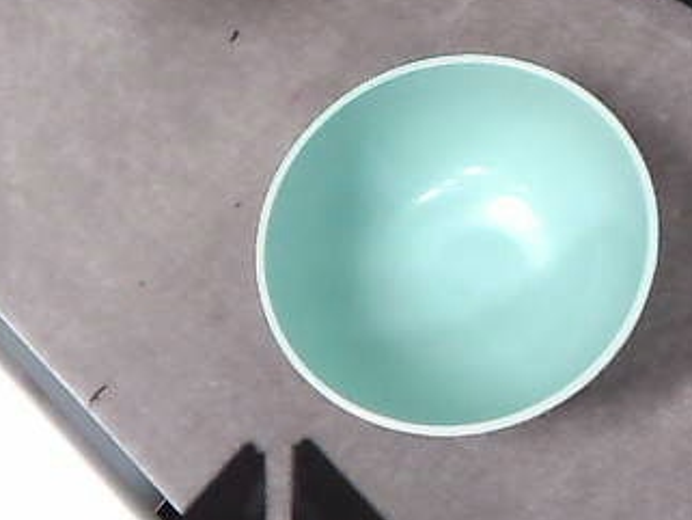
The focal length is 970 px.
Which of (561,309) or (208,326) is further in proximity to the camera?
(208,326)

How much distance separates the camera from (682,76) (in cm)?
34.9

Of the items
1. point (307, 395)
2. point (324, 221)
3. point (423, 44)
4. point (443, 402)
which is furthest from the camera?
point (423, 44)

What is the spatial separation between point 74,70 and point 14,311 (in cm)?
11.3

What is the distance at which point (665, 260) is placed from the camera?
33.1 centimetres

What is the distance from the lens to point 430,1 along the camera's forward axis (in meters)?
0.386

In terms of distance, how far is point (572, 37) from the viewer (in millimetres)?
365

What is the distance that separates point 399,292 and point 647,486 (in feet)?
0.330

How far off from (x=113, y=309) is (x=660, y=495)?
0.209 metres

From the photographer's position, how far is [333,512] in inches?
3.98

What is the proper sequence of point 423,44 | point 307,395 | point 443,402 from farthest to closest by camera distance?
point 423,44, point 307,395, point 443,402

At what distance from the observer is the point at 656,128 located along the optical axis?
1.134 ft

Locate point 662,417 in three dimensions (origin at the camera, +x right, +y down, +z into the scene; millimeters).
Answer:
(99, 49, 316)

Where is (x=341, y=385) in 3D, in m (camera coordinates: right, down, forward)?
(-0.001, 0.038, 0.293)

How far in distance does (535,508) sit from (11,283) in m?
0.227

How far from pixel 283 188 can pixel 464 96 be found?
0.068m

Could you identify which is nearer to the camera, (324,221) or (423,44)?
(324,221)

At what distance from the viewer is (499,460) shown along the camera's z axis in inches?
12.84

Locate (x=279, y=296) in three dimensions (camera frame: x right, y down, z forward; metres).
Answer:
(-0.021, 0.011, 0.301)

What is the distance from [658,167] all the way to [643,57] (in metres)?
0.042

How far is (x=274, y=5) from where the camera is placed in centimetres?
40.7

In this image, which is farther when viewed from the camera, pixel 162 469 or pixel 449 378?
pixel 162 469

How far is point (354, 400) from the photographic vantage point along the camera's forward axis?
0.939 ft
